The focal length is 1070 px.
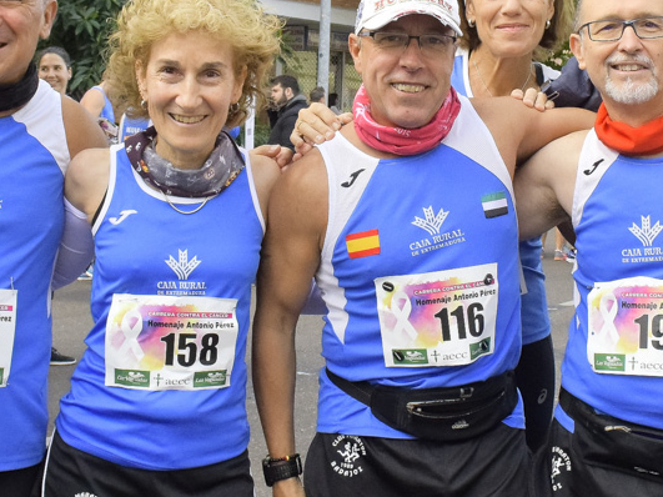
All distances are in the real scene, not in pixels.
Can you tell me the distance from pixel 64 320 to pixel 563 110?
6.95 meters

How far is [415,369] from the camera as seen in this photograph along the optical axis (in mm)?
2718

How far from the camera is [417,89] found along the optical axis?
2.74 m

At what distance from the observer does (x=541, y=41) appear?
3503 mm

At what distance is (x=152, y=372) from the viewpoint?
2566 mm

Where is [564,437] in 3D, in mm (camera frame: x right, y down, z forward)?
(595, 482, 2689)

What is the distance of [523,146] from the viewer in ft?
9.67

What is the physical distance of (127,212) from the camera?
2624 millimetres

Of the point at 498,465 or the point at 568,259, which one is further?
the point at 568,259

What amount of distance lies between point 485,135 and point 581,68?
340mm

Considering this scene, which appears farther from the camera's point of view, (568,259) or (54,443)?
(568,259)

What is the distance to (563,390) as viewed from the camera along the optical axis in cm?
272

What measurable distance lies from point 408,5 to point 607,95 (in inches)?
21.6

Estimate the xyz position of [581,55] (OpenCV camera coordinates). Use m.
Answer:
(0.64, -0.50, 2.73)

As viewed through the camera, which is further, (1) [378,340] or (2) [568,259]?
(2) [568,259]

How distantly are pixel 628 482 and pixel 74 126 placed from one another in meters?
1.66

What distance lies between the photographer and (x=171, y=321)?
8.40 ft

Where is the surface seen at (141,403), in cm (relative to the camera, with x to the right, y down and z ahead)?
(-44, 37, 256)

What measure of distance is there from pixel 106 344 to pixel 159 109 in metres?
0.59

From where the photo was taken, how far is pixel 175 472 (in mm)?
2580

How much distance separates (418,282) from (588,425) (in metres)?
0.55
